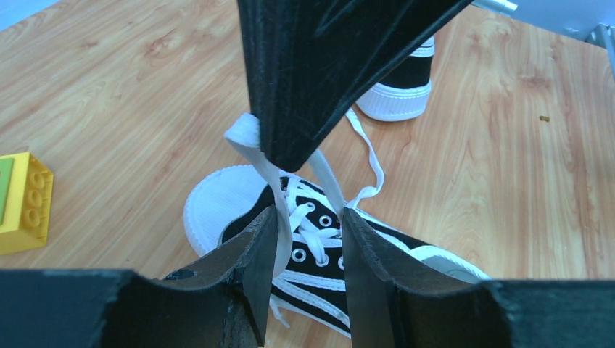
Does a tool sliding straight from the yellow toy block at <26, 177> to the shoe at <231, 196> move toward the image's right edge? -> yes
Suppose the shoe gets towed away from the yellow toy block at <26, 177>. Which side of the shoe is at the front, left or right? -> right
